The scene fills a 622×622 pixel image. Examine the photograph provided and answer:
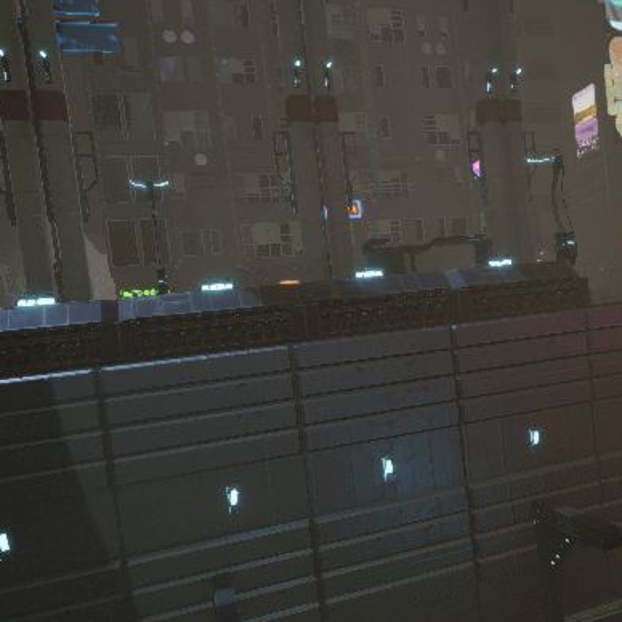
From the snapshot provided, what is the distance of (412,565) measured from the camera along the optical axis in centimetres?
1744

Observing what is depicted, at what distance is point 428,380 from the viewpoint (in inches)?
723

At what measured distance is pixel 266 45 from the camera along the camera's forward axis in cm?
2954

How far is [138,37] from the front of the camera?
26413mm

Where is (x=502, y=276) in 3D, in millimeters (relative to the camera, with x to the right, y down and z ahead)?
(7578, -1285, 20129)

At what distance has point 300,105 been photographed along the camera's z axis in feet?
73.5

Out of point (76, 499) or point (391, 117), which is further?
point (391, 117)

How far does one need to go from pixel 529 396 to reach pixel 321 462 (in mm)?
8480

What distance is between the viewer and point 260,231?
2869 cm

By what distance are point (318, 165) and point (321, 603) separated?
17423 mm

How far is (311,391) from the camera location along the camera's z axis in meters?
17.1

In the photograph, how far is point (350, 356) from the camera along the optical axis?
57.4ft

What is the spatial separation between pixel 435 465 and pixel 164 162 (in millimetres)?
20282

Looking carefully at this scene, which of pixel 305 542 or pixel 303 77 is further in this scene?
pixel 303 77

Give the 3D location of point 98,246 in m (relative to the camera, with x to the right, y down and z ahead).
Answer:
(-12.92, -3.80, 32.45)

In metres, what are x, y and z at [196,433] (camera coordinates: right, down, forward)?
(-3.60, 3.93, 16.09)

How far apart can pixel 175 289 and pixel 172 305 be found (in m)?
10.5

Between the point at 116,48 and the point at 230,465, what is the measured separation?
17.3m

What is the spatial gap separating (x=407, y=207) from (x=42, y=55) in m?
19.2

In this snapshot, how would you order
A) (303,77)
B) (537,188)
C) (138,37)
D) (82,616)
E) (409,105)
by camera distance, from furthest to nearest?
1. (537,188)
2. (409,105)
3. (138,37)
4. (303,77)
5. (82,616)

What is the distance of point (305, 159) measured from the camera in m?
22.3

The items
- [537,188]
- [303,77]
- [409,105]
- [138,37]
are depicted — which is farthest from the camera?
[537,188]

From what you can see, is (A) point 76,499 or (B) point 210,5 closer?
(A) point 76,499
